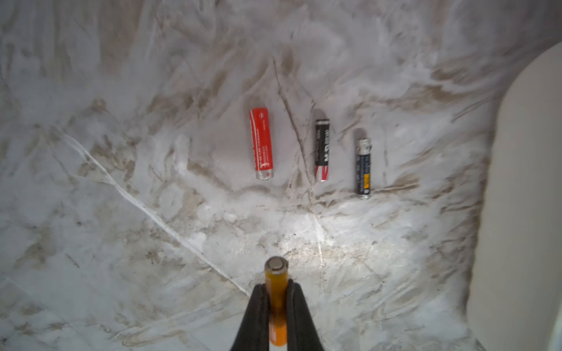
what's the real distance the red battery at [261, 144] to the orange battery at [275, 275]
Use meters. Tell me briefly.
It's about 0.085 m.
Is the orange battery at [275, 275] farther from the camera than the red battery at [261, 144], or is it the other way around? Tell me briefly.
I'd go with the red battery.
What distance separates the spot at pixel [255, 335] from the camera (meters)? Tell me briefly.
Close to 0.064 m.
depth from camera for the spot at pixel [126, 129]
Use meters. Tell me briefly.
That's 0.158 m.
Can you see whether the spot at pixel [258, 91] or the spot at pixel [368, 299] is farther from the camera? Tell me briefly.
the spot at pixel [368, 299]
How long would a straight line from the spot at pixel [126, 129] to the spot at pixel [382, 36] be (meters)? Tell me briefly.
It's about 0.199 m.
Camera-to-spot at pixel [42, 92] range (meters)? Tell me briefly.
The spot at pixel [42, 92] sits about 0.155 m away.
Camera distance of the spot at pixel [382, 36] (meters)? Tell me briefly.
0.131 m, roughly.
